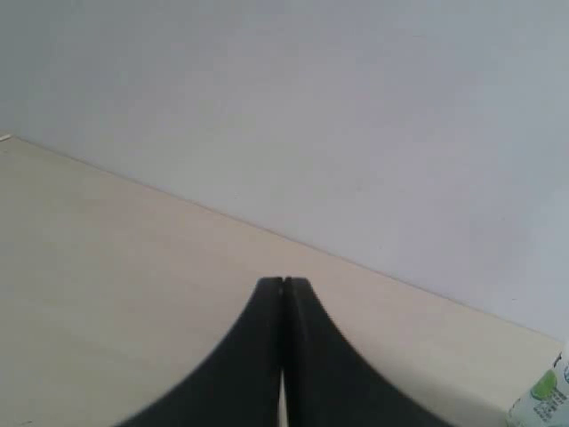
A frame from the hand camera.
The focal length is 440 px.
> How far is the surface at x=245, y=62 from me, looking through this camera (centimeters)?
It's 57.0cm away.
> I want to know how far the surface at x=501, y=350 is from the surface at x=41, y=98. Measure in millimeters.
Best guess: 735mm.
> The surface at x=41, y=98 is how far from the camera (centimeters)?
It's 61.7cm away.
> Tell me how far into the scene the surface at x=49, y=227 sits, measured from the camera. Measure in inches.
Maybe 19.4in.
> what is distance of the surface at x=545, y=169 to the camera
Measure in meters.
0.594m from the camera.
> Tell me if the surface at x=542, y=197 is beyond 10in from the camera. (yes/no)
yes
